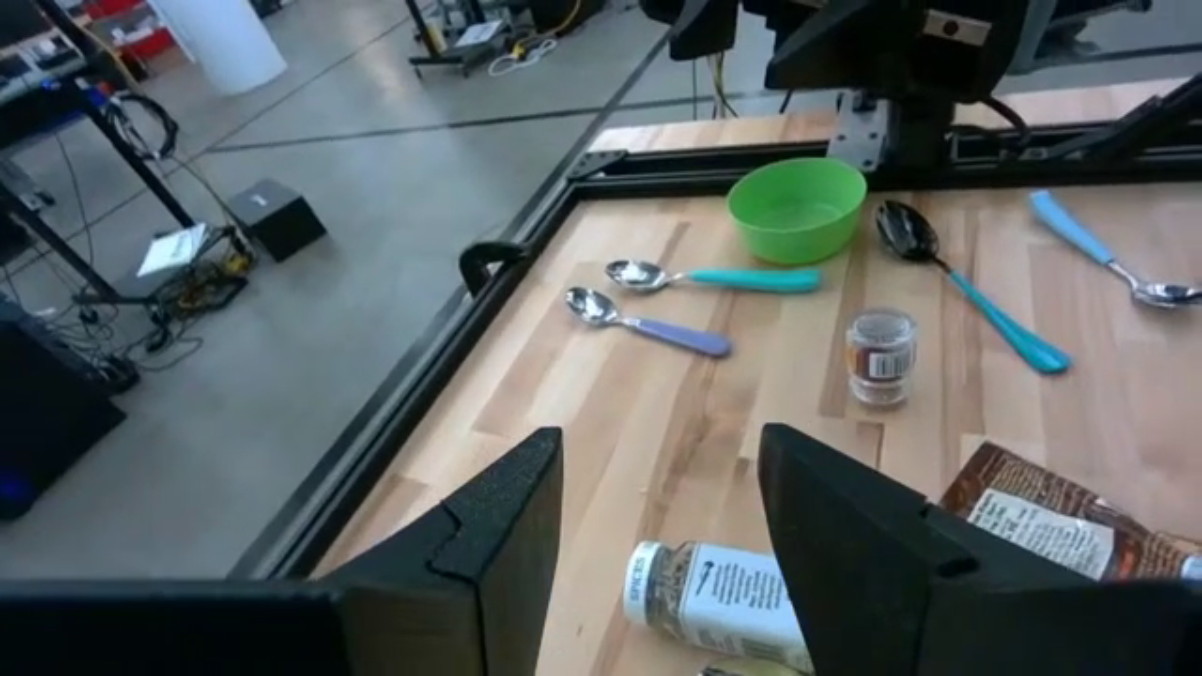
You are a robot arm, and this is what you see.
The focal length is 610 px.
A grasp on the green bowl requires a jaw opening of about eleven centimetres.
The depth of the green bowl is fifty-seven centimetres.
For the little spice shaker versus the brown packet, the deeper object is the little spice shaker.
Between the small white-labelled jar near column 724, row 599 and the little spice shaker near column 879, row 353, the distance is eighteen centimetres.
